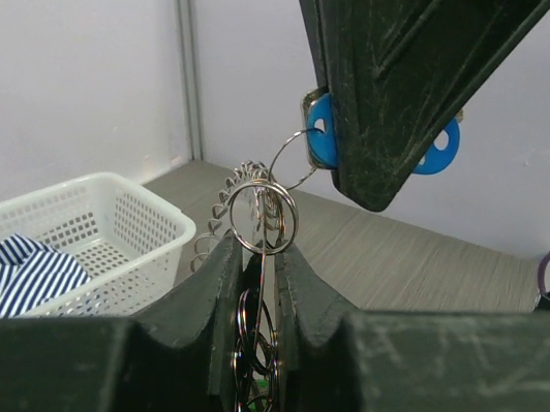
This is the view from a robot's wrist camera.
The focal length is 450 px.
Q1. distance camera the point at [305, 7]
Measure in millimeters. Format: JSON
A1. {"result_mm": 129}

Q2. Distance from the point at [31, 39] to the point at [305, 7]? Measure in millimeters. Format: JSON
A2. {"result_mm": 693}

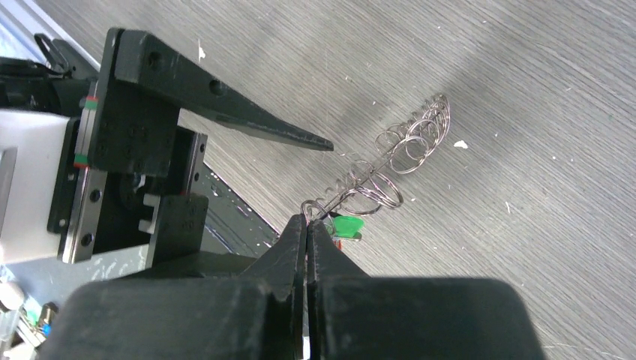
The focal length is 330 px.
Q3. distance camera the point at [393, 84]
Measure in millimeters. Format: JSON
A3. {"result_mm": 284}

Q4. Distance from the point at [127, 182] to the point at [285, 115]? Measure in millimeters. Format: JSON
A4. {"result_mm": 188}

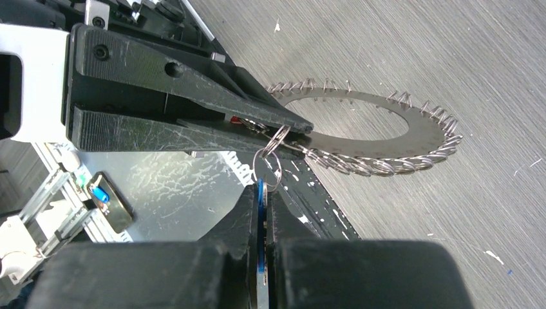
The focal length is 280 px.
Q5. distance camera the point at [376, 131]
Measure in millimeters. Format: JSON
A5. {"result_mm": 448}

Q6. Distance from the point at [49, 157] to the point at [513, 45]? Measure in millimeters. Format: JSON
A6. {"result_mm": 984}

